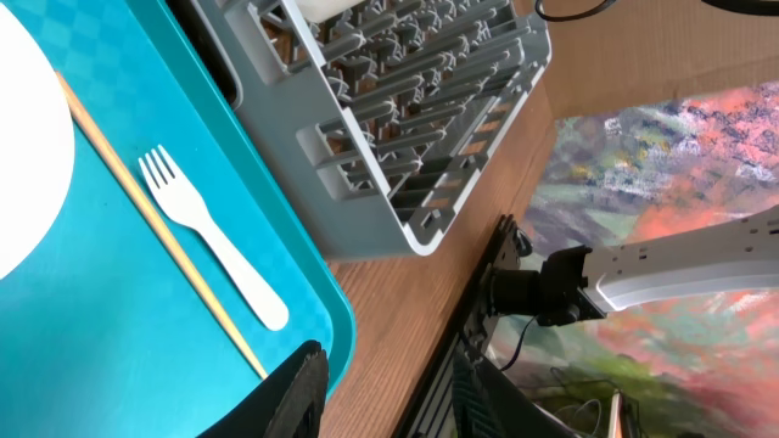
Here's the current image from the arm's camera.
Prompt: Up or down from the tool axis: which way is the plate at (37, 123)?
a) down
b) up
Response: b

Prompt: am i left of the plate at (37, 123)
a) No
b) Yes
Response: a

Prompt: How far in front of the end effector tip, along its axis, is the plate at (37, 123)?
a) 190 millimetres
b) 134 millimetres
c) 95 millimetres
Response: b

